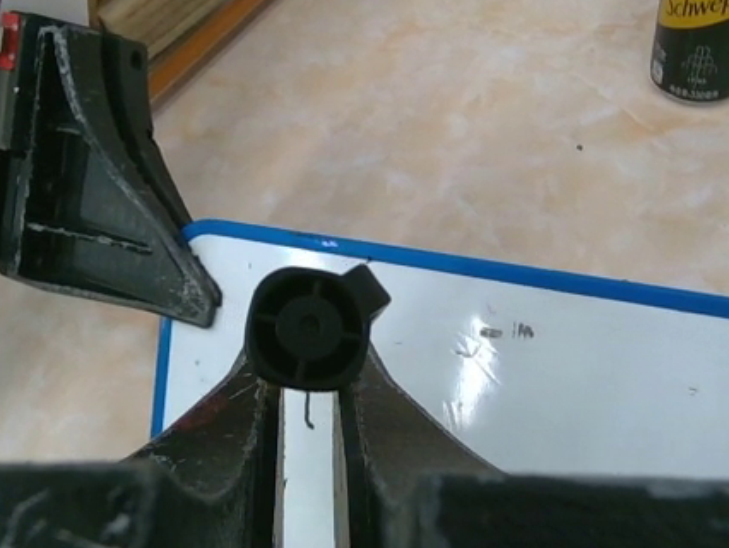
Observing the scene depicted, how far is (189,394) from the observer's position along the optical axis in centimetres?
26.5

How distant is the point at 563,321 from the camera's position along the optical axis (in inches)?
8.05

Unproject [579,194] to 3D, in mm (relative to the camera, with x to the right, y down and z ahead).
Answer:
(123, -46, 390)

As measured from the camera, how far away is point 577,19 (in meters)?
0.47

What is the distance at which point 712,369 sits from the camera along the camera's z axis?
0.616ft

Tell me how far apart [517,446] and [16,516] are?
19.4 centimetres

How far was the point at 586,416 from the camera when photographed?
202mm

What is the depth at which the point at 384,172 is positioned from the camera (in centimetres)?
43.7

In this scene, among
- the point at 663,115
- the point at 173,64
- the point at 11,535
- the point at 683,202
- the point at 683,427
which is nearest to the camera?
the point at 11,535

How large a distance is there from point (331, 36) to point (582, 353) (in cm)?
39.8

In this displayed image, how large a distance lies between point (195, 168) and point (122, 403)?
0.591 ft

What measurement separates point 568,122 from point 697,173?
0.267ft

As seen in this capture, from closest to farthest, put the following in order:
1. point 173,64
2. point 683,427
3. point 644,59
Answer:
point 683,427, point 644,59, point 173,64

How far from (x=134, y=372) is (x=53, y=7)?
222mm

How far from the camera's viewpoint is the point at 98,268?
26.2cm

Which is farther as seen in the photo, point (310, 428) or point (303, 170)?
point (303, 170)

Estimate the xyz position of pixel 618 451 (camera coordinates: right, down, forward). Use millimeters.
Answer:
(73, 51, 198)

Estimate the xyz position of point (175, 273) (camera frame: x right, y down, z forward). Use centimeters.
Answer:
(-7.3, 0.0, 25.5)

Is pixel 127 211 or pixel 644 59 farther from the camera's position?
pixel 644 59

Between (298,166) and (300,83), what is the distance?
3.41 inches

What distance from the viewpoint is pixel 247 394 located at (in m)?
0.10

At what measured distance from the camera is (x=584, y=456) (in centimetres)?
20.3
